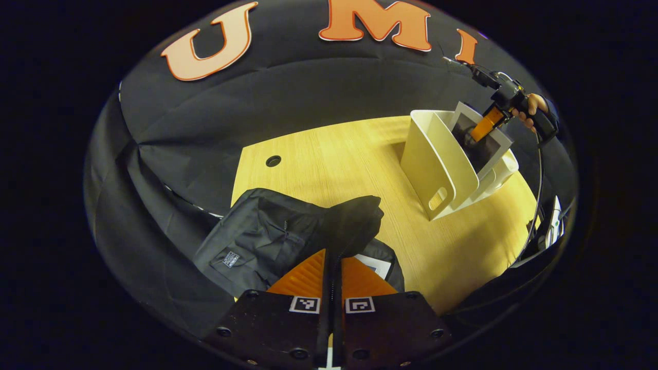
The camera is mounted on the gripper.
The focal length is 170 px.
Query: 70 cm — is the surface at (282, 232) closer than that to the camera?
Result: Yes.
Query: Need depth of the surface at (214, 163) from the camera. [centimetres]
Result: 63.2
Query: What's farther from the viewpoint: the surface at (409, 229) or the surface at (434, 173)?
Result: surface at (409, 229)
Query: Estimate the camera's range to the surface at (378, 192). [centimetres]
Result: 44.3
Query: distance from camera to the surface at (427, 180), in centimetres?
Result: 35.8
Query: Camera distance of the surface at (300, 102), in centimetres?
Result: 47.9
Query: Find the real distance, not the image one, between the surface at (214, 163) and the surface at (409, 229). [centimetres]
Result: 82.9
